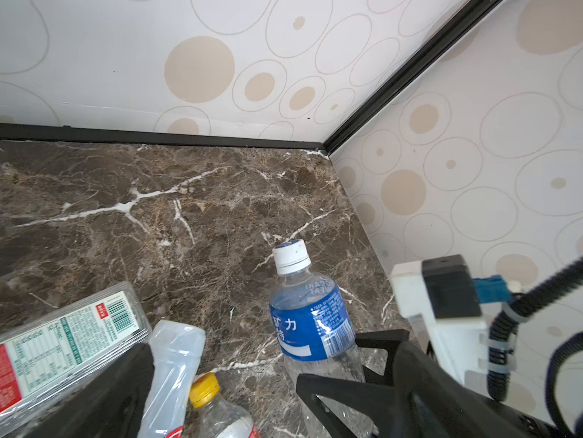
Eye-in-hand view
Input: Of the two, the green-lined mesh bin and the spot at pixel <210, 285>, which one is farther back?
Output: Not visible
